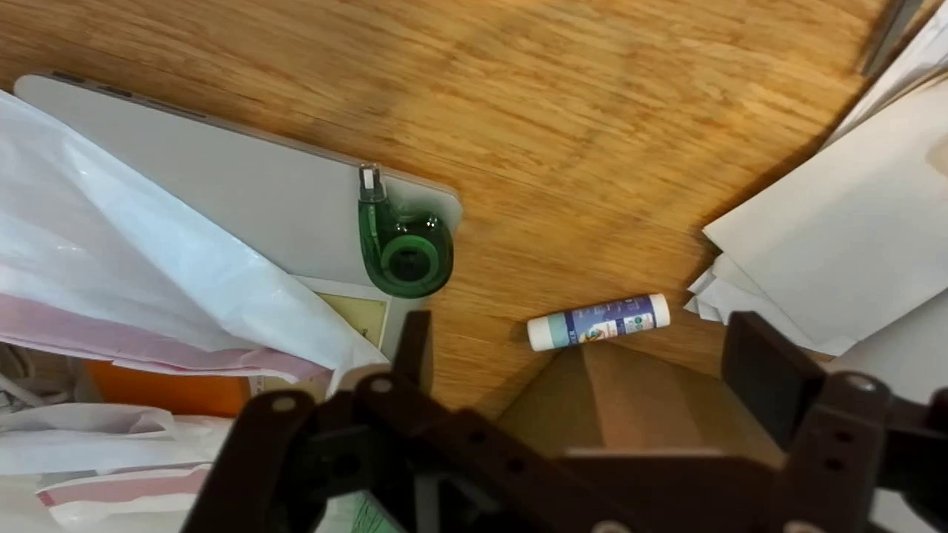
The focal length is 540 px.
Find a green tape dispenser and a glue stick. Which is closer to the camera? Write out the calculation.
Green tape dispenser: pixel (409, 255), depth: about 29.6 cm
Glue stick: pixel (598, 323), depth: about 36.6 cm
Compare the depths: 29.6 < 36.6
Closer: green tape dispenser
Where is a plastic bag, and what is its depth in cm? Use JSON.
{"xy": [148, 229], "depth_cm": 28.5}
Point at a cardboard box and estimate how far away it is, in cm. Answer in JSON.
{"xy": [629, 408], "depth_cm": 36.1}
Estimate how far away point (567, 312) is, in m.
0.38
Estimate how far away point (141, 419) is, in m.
0.35
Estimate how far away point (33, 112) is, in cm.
25.9
